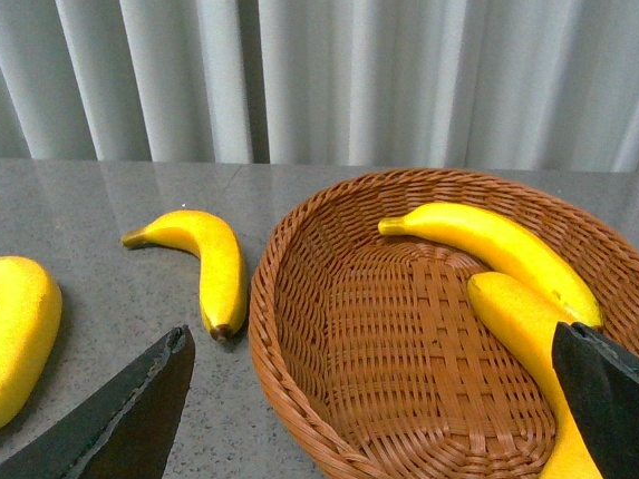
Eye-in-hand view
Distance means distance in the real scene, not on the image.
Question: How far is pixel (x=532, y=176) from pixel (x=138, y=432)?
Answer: 623 millimetres

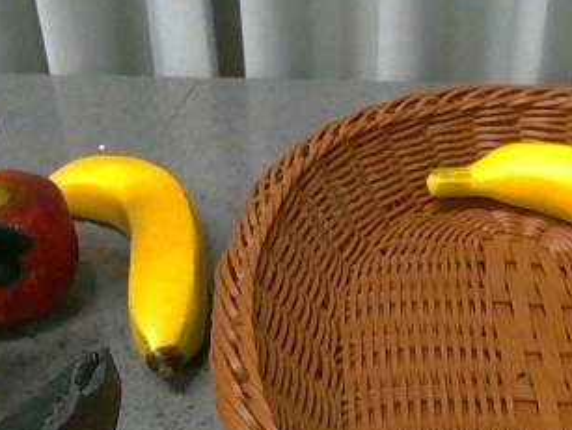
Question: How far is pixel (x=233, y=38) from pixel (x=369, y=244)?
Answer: 323 millimetres

